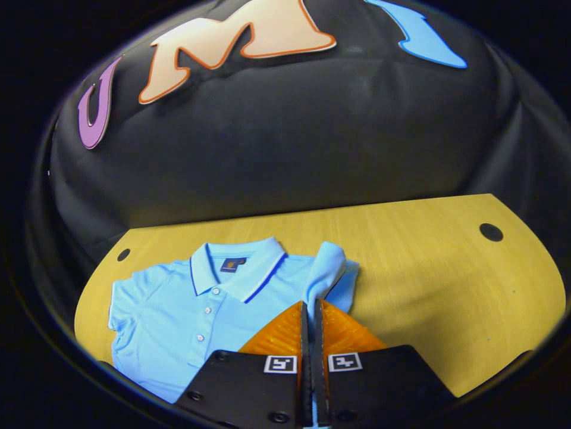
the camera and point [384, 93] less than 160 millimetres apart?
nope
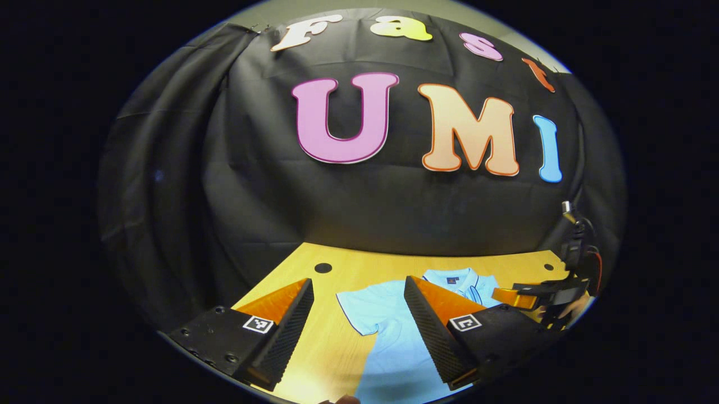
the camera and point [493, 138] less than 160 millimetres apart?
nope
